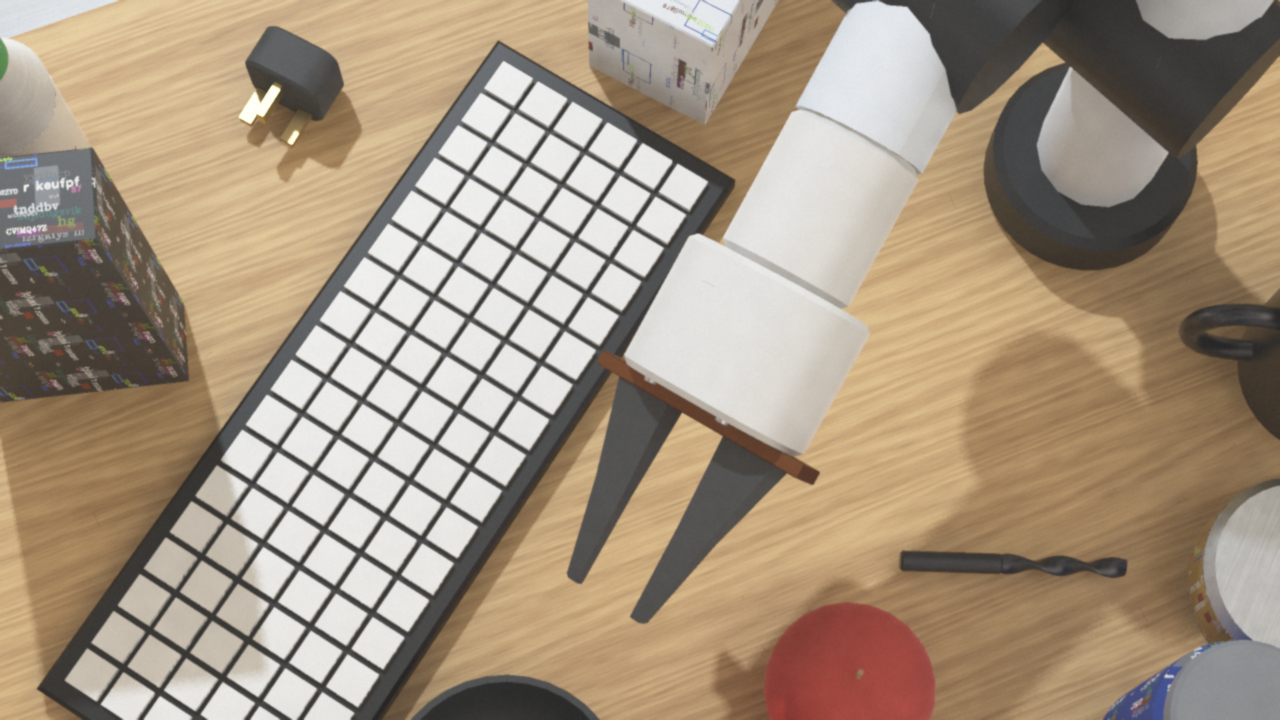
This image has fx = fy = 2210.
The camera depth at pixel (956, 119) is 1034 mm.
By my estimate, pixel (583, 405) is 978 mm from the camera.
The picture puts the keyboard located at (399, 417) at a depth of 974 mm.
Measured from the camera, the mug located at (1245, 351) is 978 mm away.
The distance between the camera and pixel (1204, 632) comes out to 960 mm.
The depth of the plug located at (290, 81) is 994 mm.
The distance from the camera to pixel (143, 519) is 973 mm.
